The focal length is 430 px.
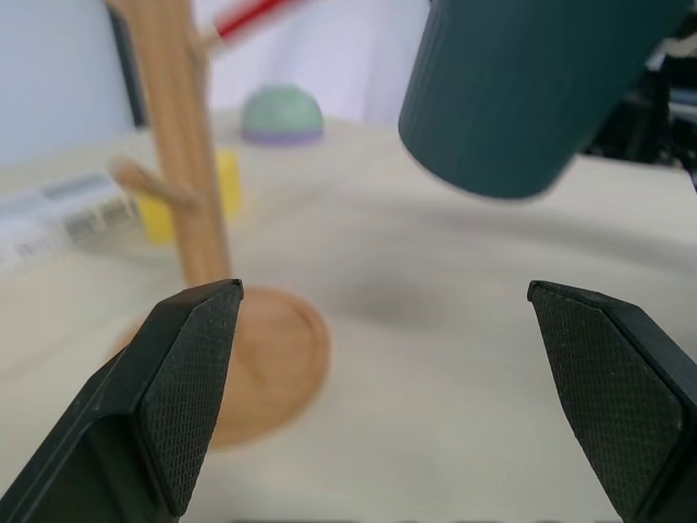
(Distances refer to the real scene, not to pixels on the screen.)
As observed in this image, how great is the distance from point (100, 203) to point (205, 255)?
246 mm

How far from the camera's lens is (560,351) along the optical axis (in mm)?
86

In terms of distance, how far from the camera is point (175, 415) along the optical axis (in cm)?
6.5

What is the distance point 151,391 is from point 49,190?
447mm

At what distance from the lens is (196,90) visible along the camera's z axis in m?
0.175

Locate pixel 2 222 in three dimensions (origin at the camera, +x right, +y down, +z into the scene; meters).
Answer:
(-0.288, -0.034, 0.353)

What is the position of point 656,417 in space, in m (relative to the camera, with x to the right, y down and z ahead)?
(0.044, 0.022, 0.060)

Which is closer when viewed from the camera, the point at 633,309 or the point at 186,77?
the point at 633,309

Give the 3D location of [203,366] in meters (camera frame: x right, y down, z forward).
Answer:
(-0.026, 0.018, 0.076)

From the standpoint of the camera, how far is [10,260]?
1.134 ft

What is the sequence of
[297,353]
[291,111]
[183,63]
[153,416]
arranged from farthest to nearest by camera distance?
[291,111] > [297,353] > [183,63] > [153,416]

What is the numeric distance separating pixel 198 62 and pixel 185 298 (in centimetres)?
13.0

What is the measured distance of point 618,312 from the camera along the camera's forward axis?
0.073 meters

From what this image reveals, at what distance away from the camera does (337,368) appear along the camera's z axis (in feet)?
0.872

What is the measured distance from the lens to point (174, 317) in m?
0.072

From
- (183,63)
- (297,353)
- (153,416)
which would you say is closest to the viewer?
(153,416)

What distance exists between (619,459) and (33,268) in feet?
1.401

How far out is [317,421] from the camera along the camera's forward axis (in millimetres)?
234

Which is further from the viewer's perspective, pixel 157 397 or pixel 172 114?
pixel 172 114

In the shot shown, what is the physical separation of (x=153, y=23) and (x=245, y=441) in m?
0.195

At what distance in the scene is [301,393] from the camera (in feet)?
0.785

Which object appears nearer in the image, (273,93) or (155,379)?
(155,379)

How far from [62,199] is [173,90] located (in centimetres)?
29.2
